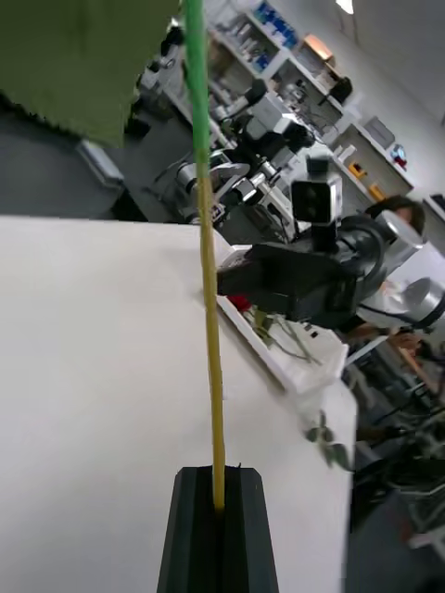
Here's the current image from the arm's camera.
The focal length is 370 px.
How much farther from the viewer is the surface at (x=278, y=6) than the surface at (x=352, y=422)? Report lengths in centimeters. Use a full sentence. Subtracting the depth of the surface at (x=352, y=422) from that of the surface at (x=278, y=6) gives 421.5 cm.
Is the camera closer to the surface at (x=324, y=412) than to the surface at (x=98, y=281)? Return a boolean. False
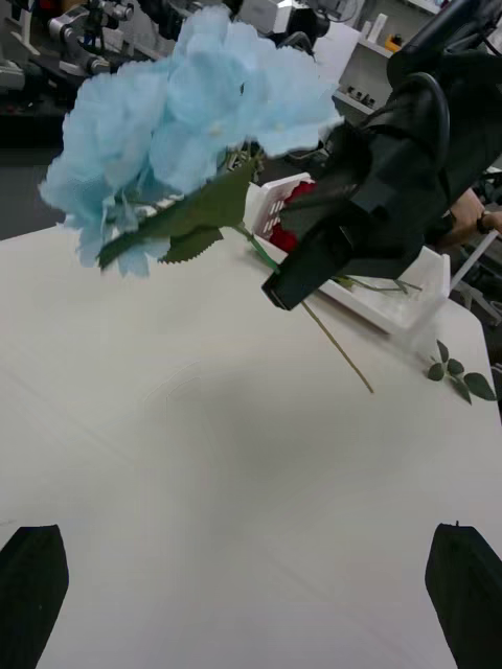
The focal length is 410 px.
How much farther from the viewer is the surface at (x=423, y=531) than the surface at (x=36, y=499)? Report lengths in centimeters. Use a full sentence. Subtracting the depth of the surface at (x=36, y=499) from that of the surface at (x=423, y=531) gives 12.4 cm.
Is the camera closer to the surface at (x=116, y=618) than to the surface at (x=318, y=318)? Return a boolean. True
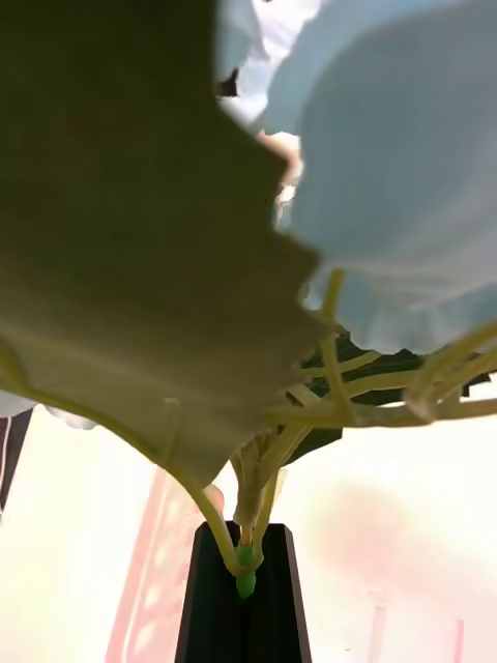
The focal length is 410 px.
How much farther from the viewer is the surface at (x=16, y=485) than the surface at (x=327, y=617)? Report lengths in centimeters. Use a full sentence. Subtracting the depth of the surface at (x=327, y=617) from that of the surface at (x=16, y=485) gives 8.7 cm.
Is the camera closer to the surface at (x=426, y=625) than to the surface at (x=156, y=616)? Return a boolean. True
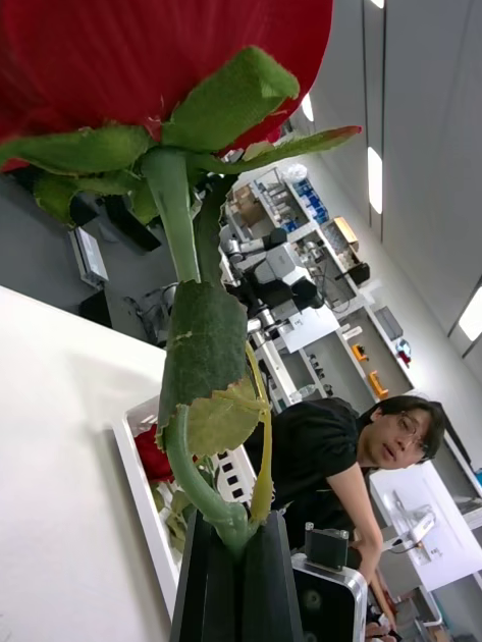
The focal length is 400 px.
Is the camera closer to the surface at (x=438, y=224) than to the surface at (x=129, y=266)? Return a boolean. False
